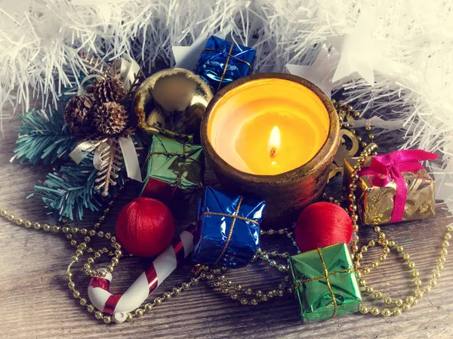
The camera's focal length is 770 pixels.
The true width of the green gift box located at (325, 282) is 3.3 cm.
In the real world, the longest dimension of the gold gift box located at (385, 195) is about 5.3 cm.
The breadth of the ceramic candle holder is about 8.0 cm.
